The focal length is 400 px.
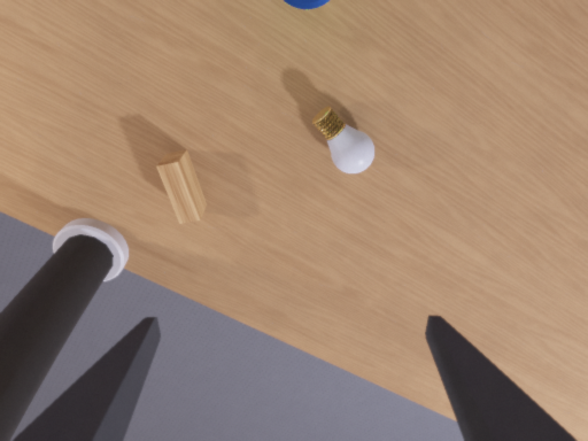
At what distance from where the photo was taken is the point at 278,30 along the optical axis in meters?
0.402

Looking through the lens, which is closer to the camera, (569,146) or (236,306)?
(569,146)

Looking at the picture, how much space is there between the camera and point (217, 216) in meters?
0.509

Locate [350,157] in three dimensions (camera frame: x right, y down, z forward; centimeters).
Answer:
(6.0, -6.6, 42.0)

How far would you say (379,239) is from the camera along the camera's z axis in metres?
0.526

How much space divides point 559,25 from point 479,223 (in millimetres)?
231

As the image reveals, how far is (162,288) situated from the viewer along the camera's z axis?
1.657 metres

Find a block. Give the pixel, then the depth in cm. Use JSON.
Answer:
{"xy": [182, 186], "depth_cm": 44.6}

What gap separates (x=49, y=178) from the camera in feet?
1.586

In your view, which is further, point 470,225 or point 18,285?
point 18,285

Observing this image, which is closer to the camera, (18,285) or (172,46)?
(172,46)

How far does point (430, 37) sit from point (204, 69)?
9.20 inches

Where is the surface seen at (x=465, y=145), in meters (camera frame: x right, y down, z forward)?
(0.199, -0.087, 0.461)

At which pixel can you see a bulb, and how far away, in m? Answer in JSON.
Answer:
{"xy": [345, 142], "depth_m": 0.418}

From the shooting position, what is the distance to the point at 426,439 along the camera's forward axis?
7.157 ft

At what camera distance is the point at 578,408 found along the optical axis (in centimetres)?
70.2

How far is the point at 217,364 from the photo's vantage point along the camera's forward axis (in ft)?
6.190

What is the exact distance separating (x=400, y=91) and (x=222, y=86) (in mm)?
192

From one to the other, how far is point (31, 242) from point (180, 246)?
1332 mm
